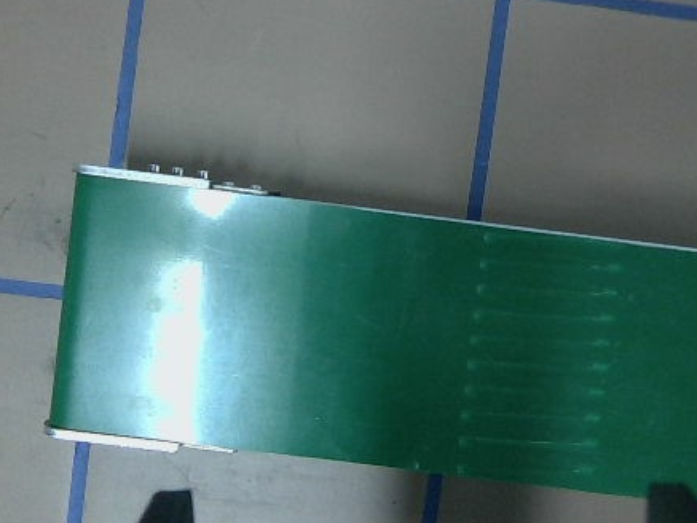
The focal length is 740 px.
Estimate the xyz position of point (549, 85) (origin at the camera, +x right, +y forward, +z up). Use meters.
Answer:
(0.135, 0.491, 0.119)

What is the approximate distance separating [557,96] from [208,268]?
0.258 metres

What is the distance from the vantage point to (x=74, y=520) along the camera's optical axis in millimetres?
519

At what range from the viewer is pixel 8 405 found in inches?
20.21

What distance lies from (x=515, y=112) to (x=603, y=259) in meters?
0.125

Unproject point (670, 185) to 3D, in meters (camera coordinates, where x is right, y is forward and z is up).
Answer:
(0.219, 0.495, 0.051)

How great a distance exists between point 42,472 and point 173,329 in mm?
172

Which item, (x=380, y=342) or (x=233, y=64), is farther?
(x=233, y=64)

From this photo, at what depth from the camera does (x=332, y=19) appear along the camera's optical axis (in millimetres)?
489

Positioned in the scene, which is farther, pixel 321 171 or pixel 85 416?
pixel 321 171

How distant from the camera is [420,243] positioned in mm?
429

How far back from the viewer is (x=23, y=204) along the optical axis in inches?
19.78

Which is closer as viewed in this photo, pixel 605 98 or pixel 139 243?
pixel 139 243

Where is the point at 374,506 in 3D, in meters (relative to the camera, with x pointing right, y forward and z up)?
(0.018, 0.515, -0.168)

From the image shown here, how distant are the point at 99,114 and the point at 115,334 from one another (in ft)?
0.518

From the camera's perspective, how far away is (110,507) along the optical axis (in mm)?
518

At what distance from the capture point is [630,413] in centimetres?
43.2

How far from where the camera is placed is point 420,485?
513mm

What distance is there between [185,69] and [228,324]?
0.181m

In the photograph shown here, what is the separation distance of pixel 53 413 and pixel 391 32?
1.049ft

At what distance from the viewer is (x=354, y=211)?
1.405 feet
